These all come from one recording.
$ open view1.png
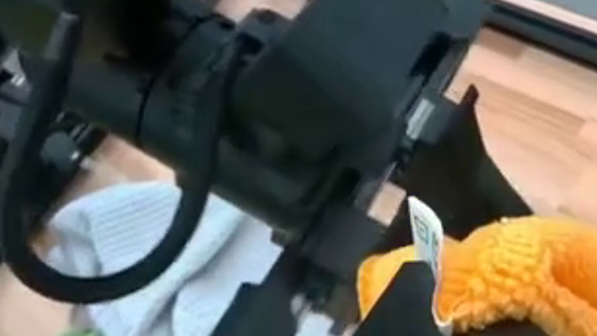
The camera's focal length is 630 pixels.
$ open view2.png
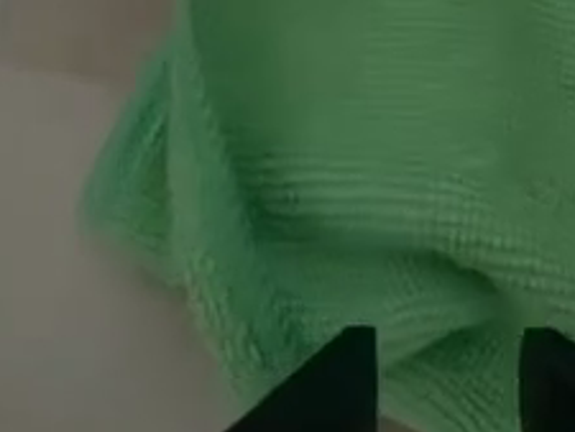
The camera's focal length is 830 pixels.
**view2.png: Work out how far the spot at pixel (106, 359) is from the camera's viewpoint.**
That's 14.1 centimeters.

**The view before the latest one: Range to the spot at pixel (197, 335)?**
48.8 centimeters from the camera.

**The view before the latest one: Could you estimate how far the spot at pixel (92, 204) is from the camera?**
It's 60.4 centimeters away.

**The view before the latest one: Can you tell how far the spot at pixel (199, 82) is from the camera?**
It's 20.6 centimeters away.

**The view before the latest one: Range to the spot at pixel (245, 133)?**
Close to 20.4 centimeters.

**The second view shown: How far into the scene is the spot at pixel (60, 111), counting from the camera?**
Roughly 14.7 centimeters from the viewpoint.

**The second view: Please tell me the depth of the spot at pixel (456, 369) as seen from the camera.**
13.8 centimeters.

